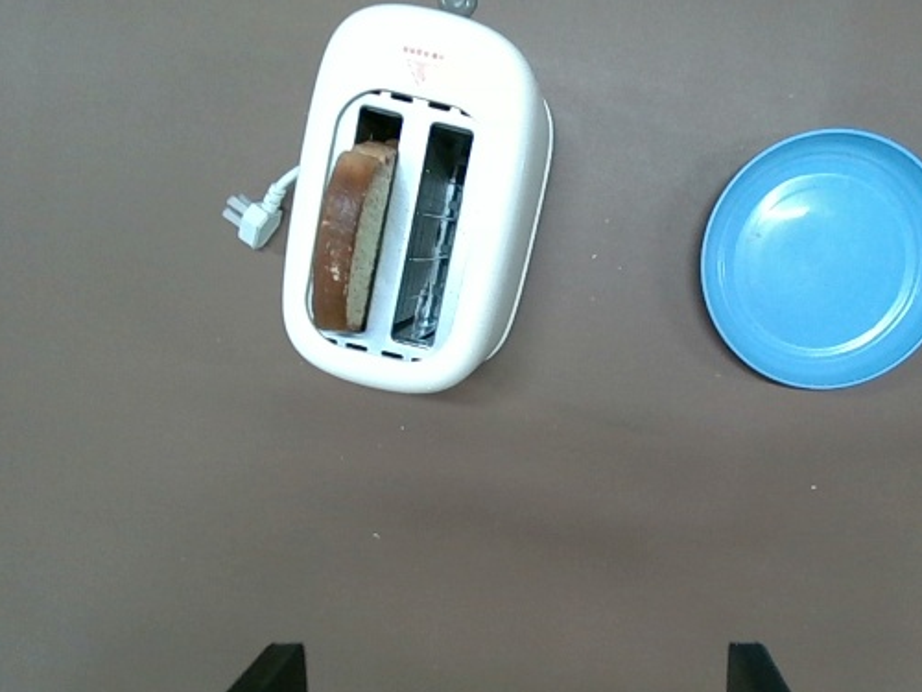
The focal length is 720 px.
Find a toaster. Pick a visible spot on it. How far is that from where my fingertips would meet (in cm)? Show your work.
Where the fingertips would meet: at (520, 658), depth ≈ 16.4 cm
Toaster: at (417, 80), depth ≈ 39.7 cm
Forward = object depth - fingertip depth = 39.7 - 16.4 = 23.3 cm
Right of the fingertips ≈ -7.2 cm
Down from the fingertips ≈ -23.4 cm
Straight-line distance = √(forward² + right² + down²) = √(23.3² + (-7.2)² + (-23.4)²) = 33.8 cm
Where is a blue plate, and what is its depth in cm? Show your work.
Pixel: (830, 233)
Edges: (773, 146), (886, 372)
Apparent span = √((886 - 773)² + (372 - 146)²) = 253 px
Physical span ≈ 19.8 cm
Distance from the camera = focal length · physical span / apparent span = 720 · 19.8 / 253 = 56.3 cm
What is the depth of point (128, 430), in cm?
60.8
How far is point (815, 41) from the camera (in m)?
0.54
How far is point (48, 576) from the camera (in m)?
0.64
